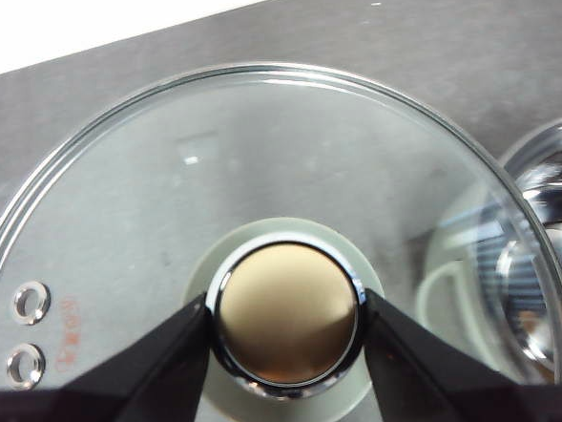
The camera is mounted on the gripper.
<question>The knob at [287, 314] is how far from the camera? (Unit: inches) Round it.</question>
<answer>approx. 4 in</answer>
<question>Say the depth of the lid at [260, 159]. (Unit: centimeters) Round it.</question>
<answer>approx. 48 cm</answer>
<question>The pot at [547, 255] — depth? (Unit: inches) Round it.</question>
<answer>approx. 7 in</answer>
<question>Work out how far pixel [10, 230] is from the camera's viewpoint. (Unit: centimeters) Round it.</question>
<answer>approx. 16 cm</answer>
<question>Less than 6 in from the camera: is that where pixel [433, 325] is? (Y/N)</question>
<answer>N</answer>
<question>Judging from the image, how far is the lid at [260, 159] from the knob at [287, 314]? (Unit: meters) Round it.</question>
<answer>approx. 0.38 m</answer>
